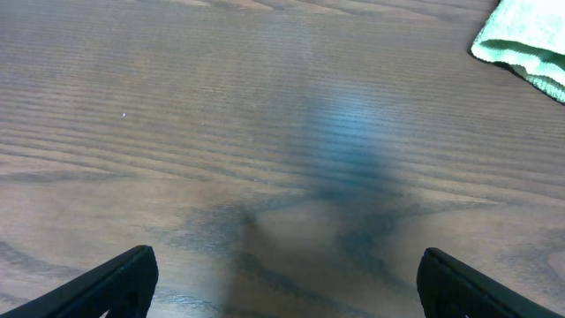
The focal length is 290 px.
Along the tool's pointing axis, how far past the tip is the green cloth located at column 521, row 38? Reply in plain English.
Answer: To be level with the green cloth, the gripper must still advance 16.8 cm.
What's the sideways correction so the jaws line up with the green cloth? Reply in plain English.
Answer: The sideways correction needed to align the end effector with the green cloth is 18.3 cm right.
From the wrist camera's point of view, how high or low is the green cloth relative to the gripper's aim? Reply in plain English.
Answer: From the hand camera's perspective, the green cloth is offset from the gripper centerline by 6.0 cm up.
